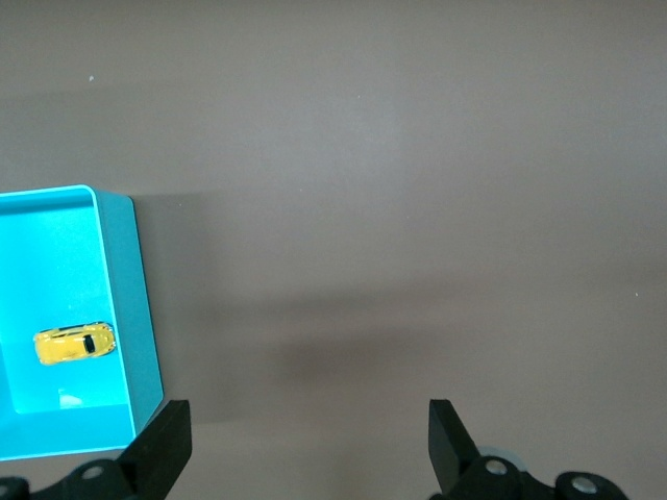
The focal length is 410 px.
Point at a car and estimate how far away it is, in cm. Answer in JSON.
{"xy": [72, 345], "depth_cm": 54.7}
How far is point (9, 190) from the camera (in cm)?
55.5
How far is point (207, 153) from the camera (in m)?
0.546
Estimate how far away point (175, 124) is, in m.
0.541
